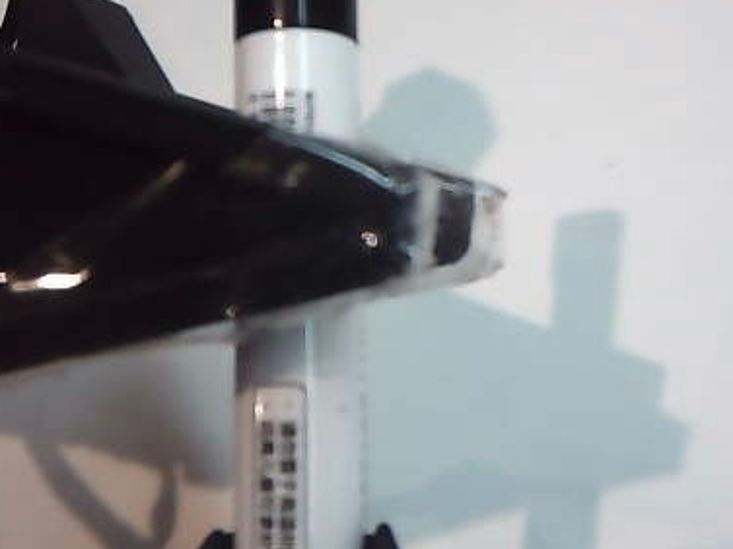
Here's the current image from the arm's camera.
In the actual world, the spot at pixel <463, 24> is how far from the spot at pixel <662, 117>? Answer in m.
About 0.090 m.
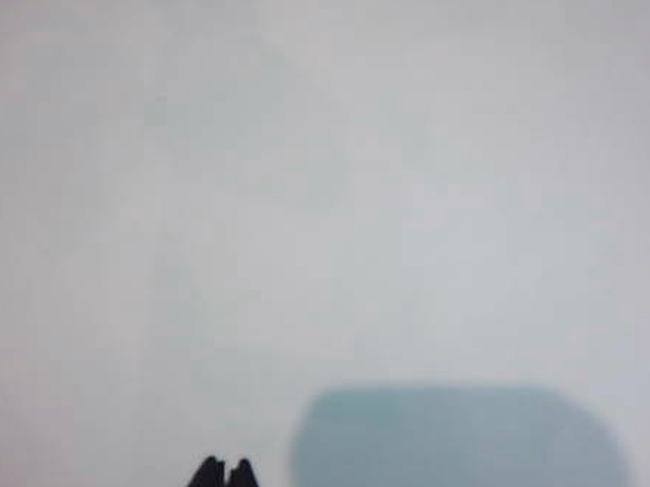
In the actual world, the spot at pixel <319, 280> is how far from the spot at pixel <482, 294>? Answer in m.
About 0.050 m.
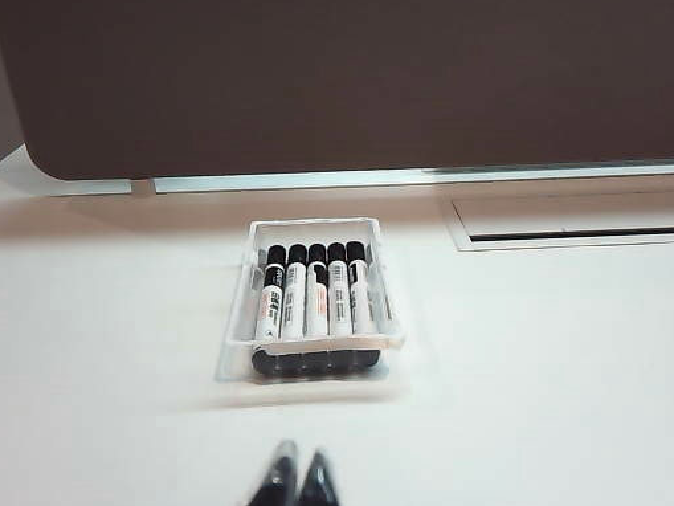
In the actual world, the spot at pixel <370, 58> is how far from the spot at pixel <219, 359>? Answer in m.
About 0.318 m.
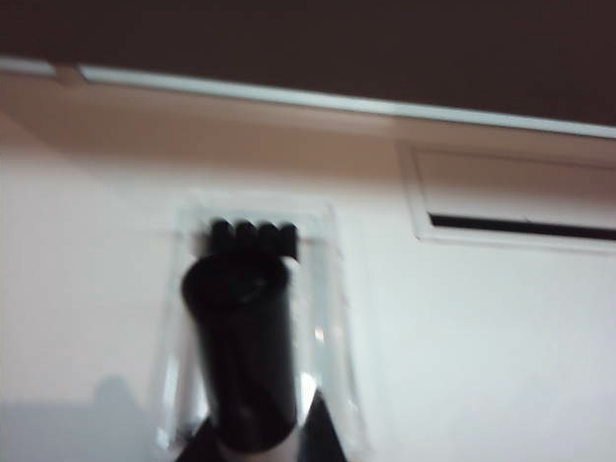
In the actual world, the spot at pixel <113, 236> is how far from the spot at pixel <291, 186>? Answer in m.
About 0.139 m.
